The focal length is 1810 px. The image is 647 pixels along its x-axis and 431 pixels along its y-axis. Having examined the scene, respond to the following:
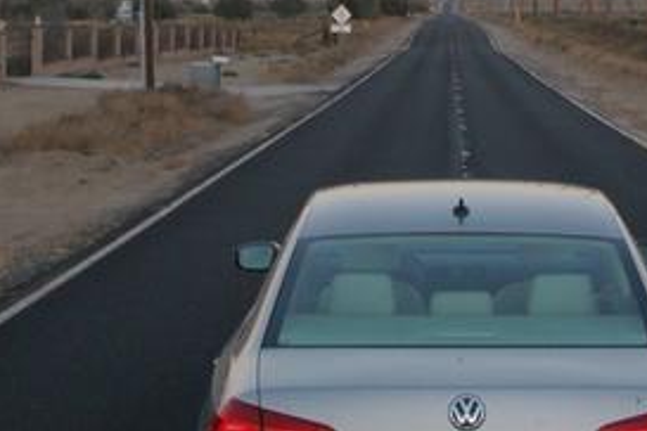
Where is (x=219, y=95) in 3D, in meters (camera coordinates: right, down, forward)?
(-2.49, -2.86, 43.79)

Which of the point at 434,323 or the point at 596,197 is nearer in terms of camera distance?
the point at 434,323

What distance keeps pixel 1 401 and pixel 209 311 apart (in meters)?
3.15

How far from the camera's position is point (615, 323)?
5618 millimetres

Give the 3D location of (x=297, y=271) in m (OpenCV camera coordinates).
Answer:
(-0.09, 0.19, 6.05)

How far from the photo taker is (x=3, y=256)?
17.0 meters

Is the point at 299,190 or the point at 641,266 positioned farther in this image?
the point at 299,190

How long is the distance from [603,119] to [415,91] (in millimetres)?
12716

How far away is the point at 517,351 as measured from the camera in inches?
209

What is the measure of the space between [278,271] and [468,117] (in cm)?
3196

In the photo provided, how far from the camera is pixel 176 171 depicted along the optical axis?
26908mm

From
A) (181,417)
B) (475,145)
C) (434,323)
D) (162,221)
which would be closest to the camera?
(434,323)

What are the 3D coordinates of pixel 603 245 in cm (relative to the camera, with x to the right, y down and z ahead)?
(96, 10, 616)

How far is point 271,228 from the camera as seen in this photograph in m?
18.5

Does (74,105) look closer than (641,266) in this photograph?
No

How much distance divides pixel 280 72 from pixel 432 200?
2305 inches

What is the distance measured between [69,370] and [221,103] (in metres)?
30.7

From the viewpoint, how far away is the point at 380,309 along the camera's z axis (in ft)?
19.1

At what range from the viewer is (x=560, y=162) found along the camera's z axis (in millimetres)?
26434

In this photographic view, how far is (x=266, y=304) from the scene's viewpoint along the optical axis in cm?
583

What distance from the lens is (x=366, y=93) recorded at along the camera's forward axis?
163 feet

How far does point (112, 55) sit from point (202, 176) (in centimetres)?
4994

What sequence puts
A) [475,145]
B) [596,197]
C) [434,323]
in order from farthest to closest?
[475,145] → [596,197] → [434,323]
